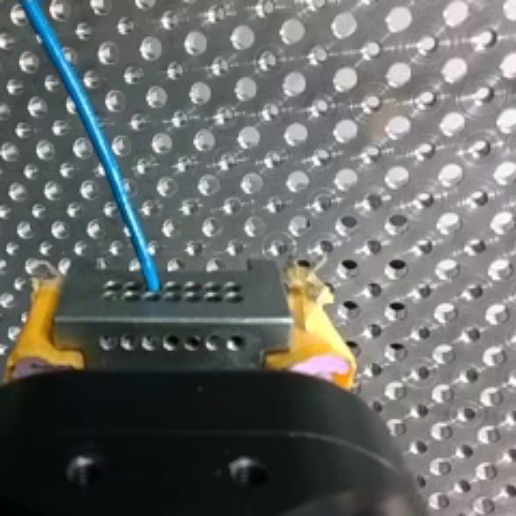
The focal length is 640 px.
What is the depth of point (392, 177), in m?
0.266
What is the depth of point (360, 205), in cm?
27.5
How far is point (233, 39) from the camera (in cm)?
26.6
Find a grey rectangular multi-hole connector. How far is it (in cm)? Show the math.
Pixel: (211, 323)
Edges: (54, 321), (288, 313)
Apparent size = √((288 − 54)² + (321 − 313)²) = 234 px
True size ≈ 4.3 cm
Distance = focal length × true size / apparent size = 640 × 4.3 / 234 = 11.8 cm
